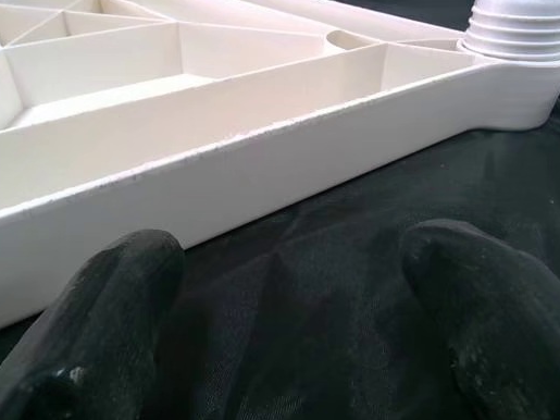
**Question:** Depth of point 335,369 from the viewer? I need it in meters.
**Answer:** 0.106

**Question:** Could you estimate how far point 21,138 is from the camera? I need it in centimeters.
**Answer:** 12.8

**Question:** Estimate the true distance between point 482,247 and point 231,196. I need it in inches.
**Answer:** 3.2

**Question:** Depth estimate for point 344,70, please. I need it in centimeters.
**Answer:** 21.5

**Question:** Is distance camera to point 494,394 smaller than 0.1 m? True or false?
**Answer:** true

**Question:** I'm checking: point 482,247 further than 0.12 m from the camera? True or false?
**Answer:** false

